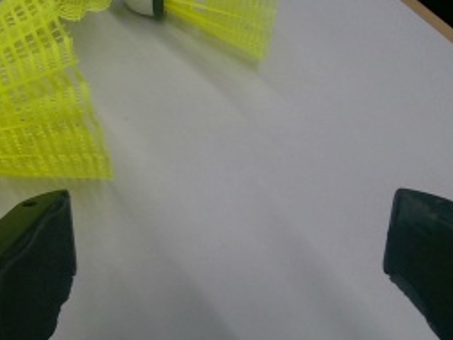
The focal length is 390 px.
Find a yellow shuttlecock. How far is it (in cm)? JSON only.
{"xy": [221, 0], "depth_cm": 18.7}
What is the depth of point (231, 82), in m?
0.201
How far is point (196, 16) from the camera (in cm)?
19.9
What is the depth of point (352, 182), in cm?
18.6
